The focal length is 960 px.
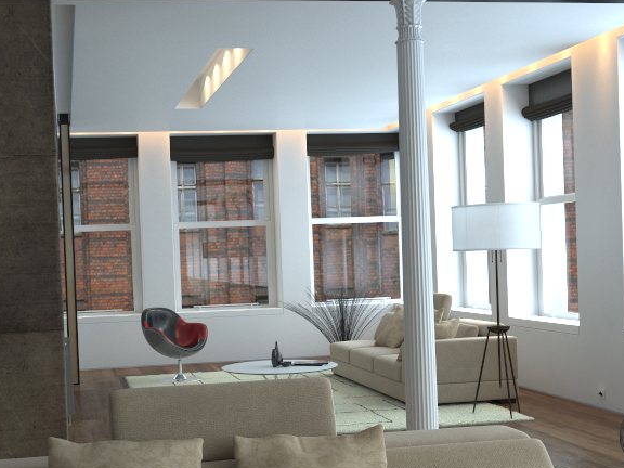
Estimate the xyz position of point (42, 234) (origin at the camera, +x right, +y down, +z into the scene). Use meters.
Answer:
(-1.54, 0.00, 5.40)

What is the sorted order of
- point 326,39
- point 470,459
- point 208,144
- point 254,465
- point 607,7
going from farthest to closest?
point 208,144 > point 326,39 > point 607,7 > point 470,459 > point 254,465

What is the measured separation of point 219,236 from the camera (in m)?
12.8

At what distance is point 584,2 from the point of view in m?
6.24

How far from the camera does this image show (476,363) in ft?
27.8

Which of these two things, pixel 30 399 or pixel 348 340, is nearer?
pixel 30 399

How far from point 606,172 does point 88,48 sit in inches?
167

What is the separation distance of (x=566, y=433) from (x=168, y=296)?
639 cm

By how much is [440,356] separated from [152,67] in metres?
3.49

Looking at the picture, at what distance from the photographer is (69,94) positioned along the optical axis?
9.49 meters

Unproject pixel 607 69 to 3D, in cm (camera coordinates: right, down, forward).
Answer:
(236, -131, 802)

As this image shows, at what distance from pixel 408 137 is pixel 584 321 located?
3.52 metres

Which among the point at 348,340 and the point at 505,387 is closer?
the point at 505,387

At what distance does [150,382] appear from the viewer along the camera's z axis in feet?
34.3

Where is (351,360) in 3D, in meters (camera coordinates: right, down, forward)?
(0.41, 1.31, 9.98)

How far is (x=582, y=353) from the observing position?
8.46 m

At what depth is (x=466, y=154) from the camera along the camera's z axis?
11603 millimetres

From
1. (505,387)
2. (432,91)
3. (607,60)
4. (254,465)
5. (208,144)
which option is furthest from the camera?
(208,144)

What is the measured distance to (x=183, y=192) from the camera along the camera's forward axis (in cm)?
1276

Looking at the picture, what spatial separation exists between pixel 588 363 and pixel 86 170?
22.9ft

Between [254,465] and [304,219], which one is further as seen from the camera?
[304,219]

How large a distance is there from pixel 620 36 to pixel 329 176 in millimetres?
5904

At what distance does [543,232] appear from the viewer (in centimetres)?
978
